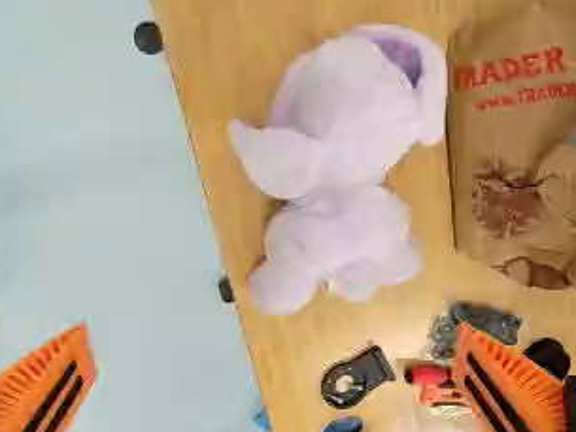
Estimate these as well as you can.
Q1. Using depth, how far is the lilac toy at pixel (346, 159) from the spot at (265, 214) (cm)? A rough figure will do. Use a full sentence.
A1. The lilac toy at pixel (346, 159) and the spot at (265, 214) sit about 17 cm from each other.

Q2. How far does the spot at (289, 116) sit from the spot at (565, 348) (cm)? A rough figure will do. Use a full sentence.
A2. From the spot at (565, 348) to the spot at (289, 116) it is 62 cm.

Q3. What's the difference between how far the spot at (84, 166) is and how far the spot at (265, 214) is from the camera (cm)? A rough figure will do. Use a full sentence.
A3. The spot at (84, 166) is more remote from the camera than the spot at (265, 214) by 53 cm.

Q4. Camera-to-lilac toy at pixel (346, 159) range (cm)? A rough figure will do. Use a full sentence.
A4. From the viewpoint of this photo, the lilac toy at pixel (346, 159) is 38 cm away.

